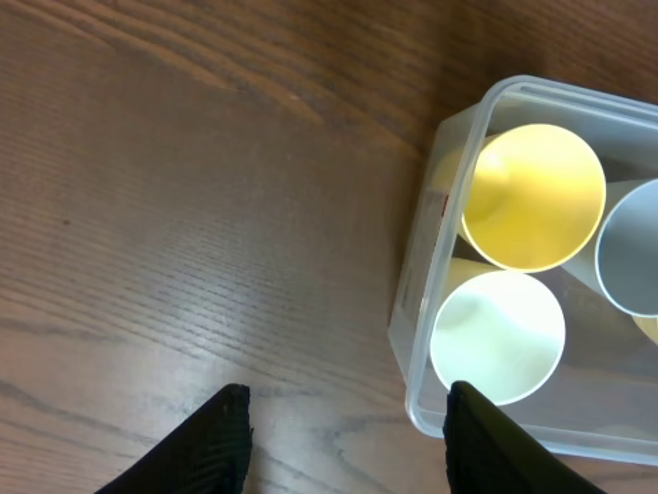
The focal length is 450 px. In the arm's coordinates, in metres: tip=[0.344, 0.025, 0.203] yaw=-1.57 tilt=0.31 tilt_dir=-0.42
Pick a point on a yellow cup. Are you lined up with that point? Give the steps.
Yellow cup: at (536, 196)
Going straight down, the gripper lands at: (295, 243)
Offset right in the picture ≈ 0.146 m
Offset up in the picture ≈ 0.036 m
Picture right, in the arm's axes = (cos(yaw), sin(yaw)) = (cos(-1.57), sin(-1.57)) = (0.001, -1.000)
Picture up, in the arm's axes = (-sin(yaw), cos(yaw)) = (1.000, 0.001)
Move = offset right · picture right + offset up · picture up = 0.146 · (0.001, -1.000) + 0.036 · (1.000, 0.001) = (0.036, -0.146) m
Goal = tip + move = (0.344, 0.025) + (0.036, -0.146) = (0.380, -0.121) m
Length of the move = √(0.036² + (-0.146)²) = 0.150 m
Lined up (within 0.02 m)? 0.150 ≥ 0.02, so no
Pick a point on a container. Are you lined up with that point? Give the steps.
Container: at (618, 409)
Going straight down, the gripper lands at: (295, 243)
Offset right in the picture ≈ 0.263 m
Offset up in the picture ≈ -0.139 m
Picture right, in the arm's axes = (cos(yaw), sin(yaw)) = (cos(-1.57), sin(-1.57)) = (0.001, -1.000)
Picture up, in the arm's axes = (-sin(yaw), cos(yaw)) = (1.000, 0.001)
Move = offset right · picture right + offset up · picture up = 0.263 · (0.001, -1.000) + (-0.139) · (1.000, 0.001) = (-0.139, -0.263) m
Goal = tip + move = (0.344, 0.025) + (-0.139, -0.263) = (0.205, -0.238) m
Length of the move = √((-0.139)² + (-0.263)²) = 0.297 m
Lined up (within 0.02 m)? 0.297 ≥ 0.02, so no
